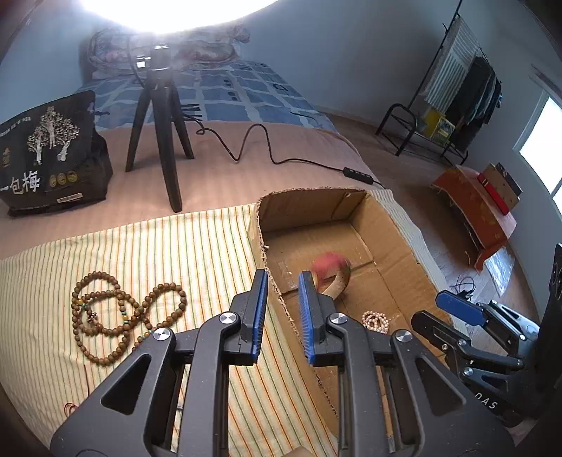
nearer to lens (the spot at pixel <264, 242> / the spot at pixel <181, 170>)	the spot at pixel <264, 242>
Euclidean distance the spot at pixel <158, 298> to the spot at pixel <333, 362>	184 mm
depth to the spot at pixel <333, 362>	65 mm
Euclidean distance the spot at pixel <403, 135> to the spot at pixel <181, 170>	2376 mm
